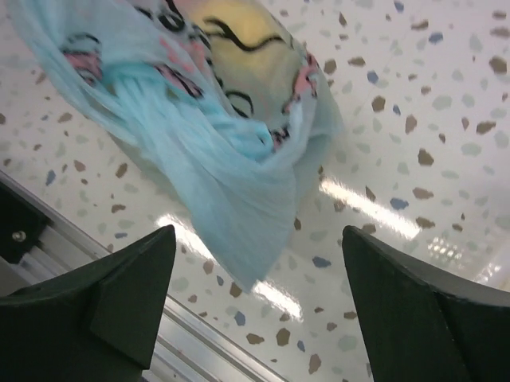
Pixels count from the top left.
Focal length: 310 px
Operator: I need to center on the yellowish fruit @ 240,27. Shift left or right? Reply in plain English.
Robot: To bring the tool in line with the yellowish fruit @ 240,27, nudge it left.
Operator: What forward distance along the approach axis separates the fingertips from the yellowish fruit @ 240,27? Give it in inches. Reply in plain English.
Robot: Along where the gripper points, the separation between its tips and the yellowish fruit @ 240,27 is 6.7 inches.
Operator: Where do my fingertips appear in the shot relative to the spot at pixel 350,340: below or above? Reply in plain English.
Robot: In the shot, the fingertips are above the spot at pixel 350,340.
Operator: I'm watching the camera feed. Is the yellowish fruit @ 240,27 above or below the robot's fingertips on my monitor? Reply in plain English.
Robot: The yellowish fruit @ 240,27 appears above the robot's fingertips in the picture.
